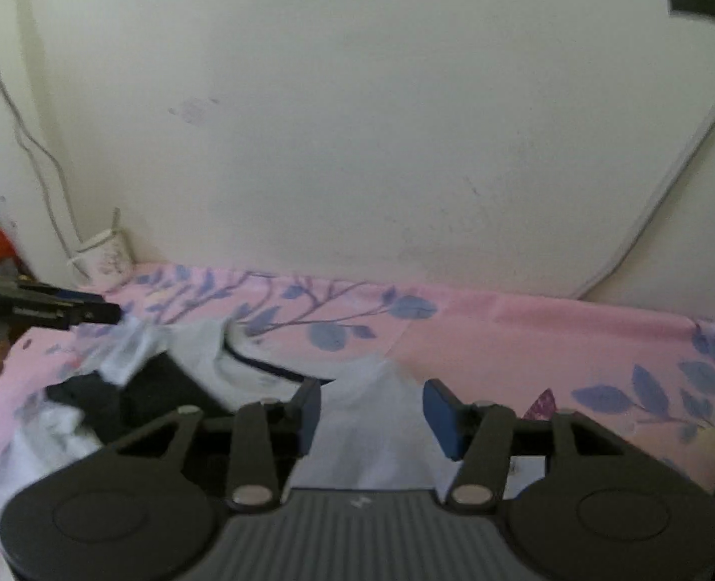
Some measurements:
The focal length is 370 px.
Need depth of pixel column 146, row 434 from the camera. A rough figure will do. About 3in.
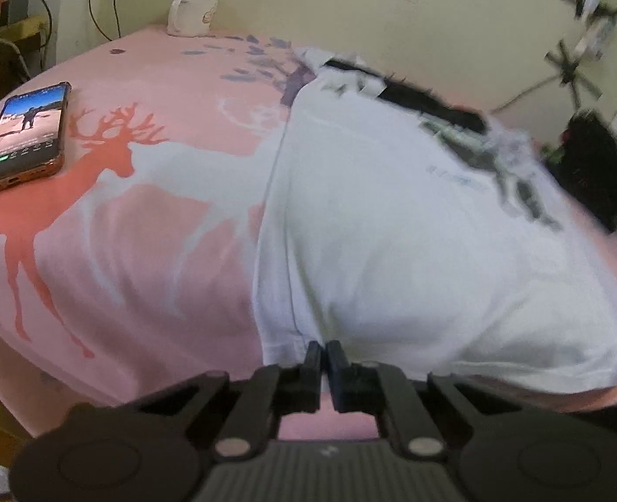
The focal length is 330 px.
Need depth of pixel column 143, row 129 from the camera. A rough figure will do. About 8in.
